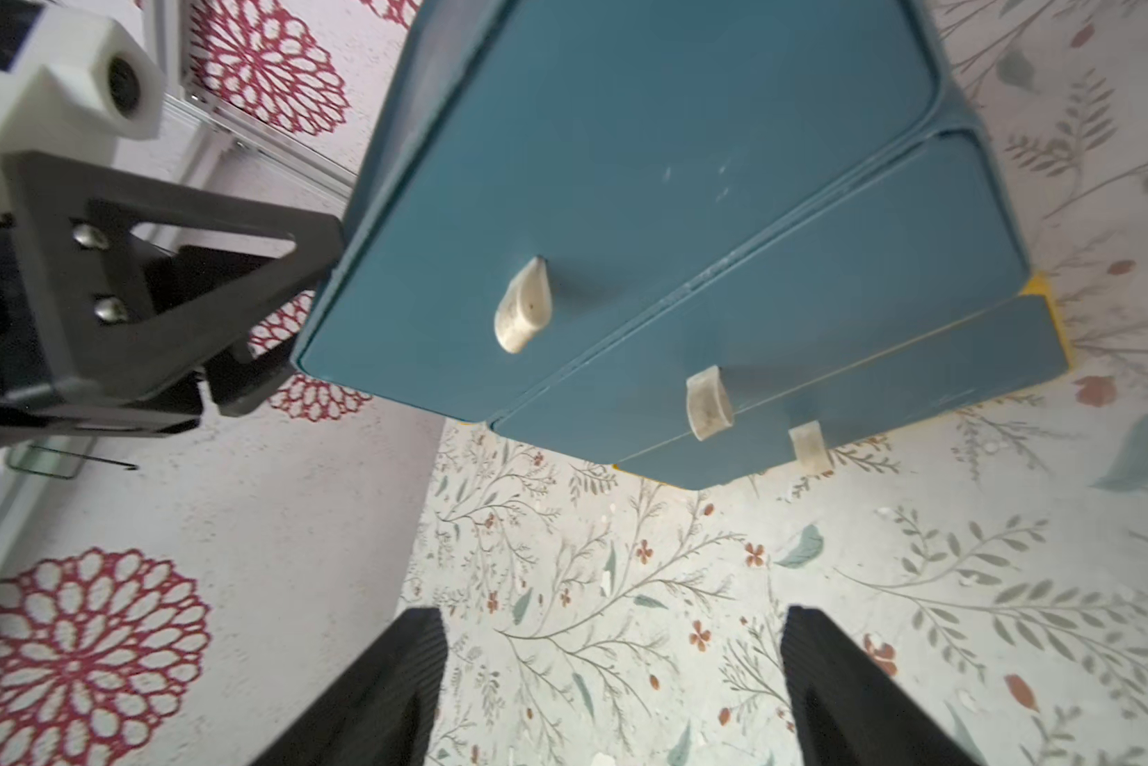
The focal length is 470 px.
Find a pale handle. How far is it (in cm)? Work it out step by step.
Position in the image: (523, 305)
Edge pixels: (495, 335), (549, 282)
Size in the image = √((549 − 495)² + (335 − 282)²) = 76 px
Actual size ≈ 1.9 cm
Distance = focal length × actual size / size in the image = 470 × 1.9 / 76 = 11.8 cm
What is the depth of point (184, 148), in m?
0.596
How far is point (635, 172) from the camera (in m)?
0.102
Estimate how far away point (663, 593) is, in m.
0.296
